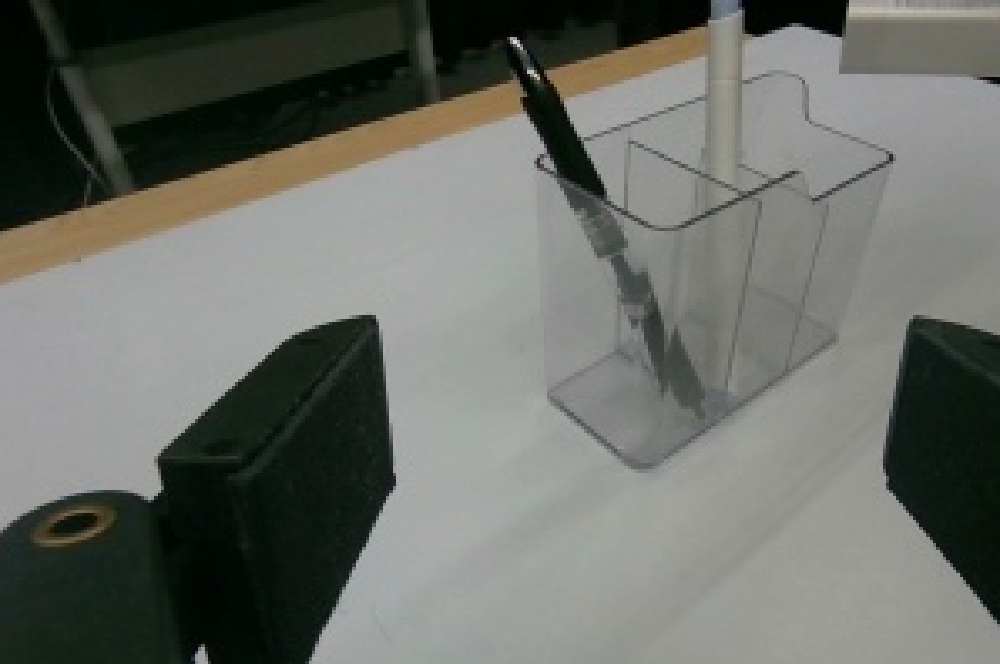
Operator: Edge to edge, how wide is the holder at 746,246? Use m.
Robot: 0.131m
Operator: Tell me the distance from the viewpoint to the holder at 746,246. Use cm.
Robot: 22.9cm
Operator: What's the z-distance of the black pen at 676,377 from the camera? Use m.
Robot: 0.243m
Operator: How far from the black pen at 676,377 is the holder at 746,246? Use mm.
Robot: 48mm
